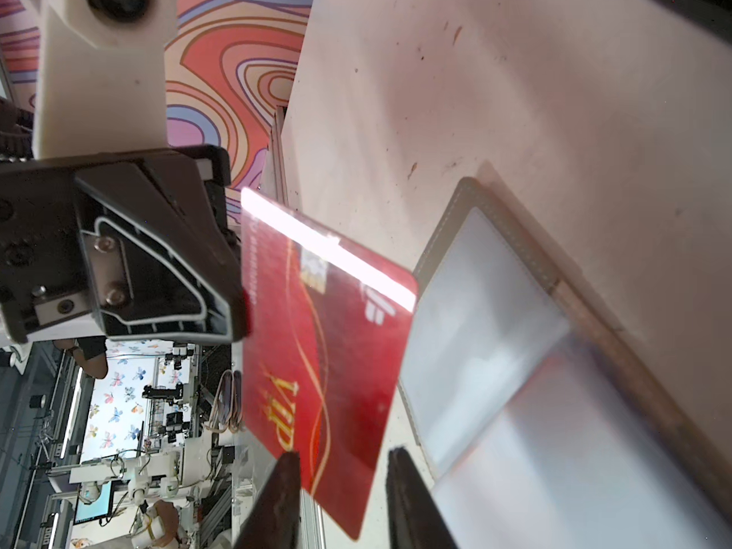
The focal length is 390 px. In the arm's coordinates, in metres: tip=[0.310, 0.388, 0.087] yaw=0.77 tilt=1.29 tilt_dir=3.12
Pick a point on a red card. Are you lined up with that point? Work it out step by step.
Red card: pixel (326, 372)
Where the gripper would land if it went straight down: (367, 468)
Error right in the image: about 0.000 m
Error up in the image: about 0.021 m
Image right, in the arm's axes = (cos(yaw), sin(yaw)) = (cos(0.77), sin(0.77)) = (0.718, 0.696)
Image up, in the arm's axes = (-sin(yaw), cos(yaw)) = (-0.696, 0.718)
Move = error right * image right + error up * image up = 0.000 * (0.718, 0.696) + 0.021 * (-0.696, 0.718) = (-0.015, 0.015) m
Goal = tip + move = (0.310, 0.388) + (-0.015, 0.015) = (0.295, 0.403) m
Distance to move = sqrt((-0.015)^2 + 0.015^2) = 0.021 m
Lined up (within 0.02 m)? 0.021 >= 0.02, so no
